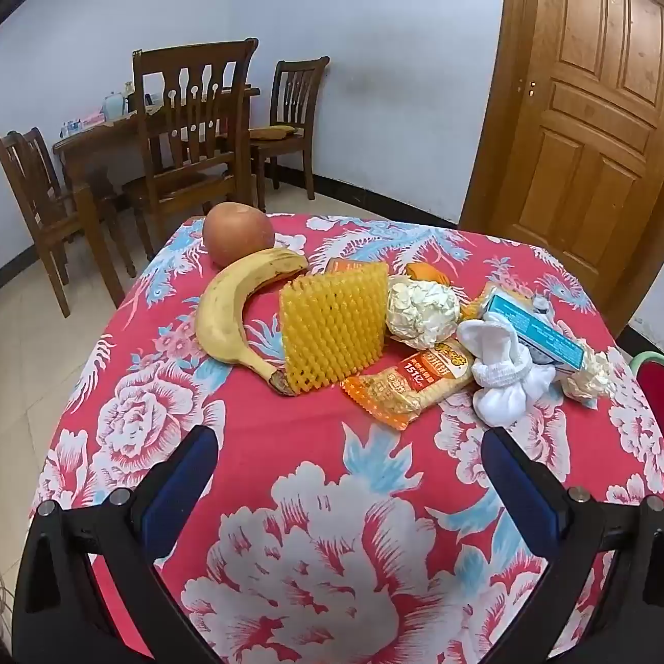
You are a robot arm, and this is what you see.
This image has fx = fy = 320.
**Question:** Exceeds 2 centimetres in width: the orange snack wrapper at (x=395, y=395)?
**Answer:** Yes

**Question:** What's the range from the camera to the teal box? Tell me briefly.
**Answer:** That's 19.7 centimetres.

**Question:** What's the length of the vector from the orange snack wrapper at (x=395, y=395) to the teal box at (x=554, y=349)? Tell me briefly.
**Answer:** It's about 12.4 centimetres.

**Question:** Could you estimate how far the banana is from the camera? Tell me briefly.
**Answer:** The depth is 21.7 centimetres.

